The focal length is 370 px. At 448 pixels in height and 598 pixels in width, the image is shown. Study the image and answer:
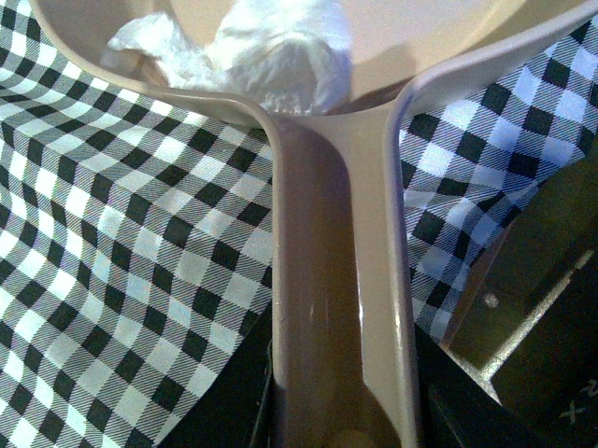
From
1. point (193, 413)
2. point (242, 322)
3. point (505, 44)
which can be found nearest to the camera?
point (193, 413)

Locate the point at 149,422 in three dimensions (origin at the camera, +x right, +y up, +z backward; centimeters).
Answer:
(-5.4, -7.1, -13.5)

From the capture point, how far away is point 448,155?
0.138 meters

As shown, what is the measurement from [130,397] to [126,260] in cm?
5.2

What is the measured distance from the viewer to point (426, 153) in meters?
0.138

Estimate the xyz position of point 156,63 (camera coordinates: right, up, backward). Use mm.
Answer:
(-62, 72, -161)

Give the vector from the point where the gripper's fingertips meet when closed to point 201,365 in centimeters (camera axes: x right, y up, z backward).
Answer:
(-4.5, -2.9, -3.5)

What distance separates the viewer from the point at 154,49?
0.160 metres

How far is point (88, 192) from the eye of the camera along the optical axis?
15.4cm

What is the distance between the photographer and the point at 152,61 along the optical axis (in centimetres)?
16.1

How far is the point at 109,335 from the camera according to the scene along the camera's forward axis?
0.147m

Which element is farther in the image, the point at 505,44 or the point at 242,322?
the point at 242,322

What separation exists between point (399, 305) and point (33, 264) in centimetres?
16.4

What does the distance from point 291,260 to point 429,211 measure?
2.93 inches

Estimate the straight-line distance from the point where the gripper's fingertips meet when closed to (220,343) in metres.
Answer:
0.054

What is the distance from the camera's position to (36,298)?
15.8 cm

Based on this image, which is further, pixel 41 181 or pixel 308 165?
pixel 41 181

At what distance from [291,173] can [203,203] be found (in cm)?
6.9

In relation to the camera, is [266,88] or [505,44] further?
[266,88]

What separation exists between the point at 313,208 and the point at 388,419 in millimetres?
47

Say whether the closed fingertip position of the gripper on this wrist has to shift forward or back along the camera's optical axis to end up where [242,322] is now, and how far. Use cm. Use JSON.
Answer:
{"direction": "forward", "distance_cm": 3.2}

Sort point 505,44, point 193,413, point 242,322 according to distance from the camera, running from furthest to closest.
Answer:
point 242,322, point 505,44, point 193,413

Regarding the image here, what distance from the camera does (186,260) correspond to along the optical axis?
14.1 cm

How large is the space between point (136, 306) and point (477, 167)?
141mm

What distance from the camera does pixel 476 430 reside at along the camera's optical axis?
0.197 ft

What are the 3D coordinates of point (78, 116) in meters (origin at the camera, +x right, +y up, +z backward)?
(-0.103, 0.053, -0.173)

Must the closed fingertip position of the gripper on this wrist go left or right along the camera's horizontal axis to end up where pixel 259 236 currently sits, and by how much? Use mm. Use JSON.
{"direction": "left", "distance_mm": 23}
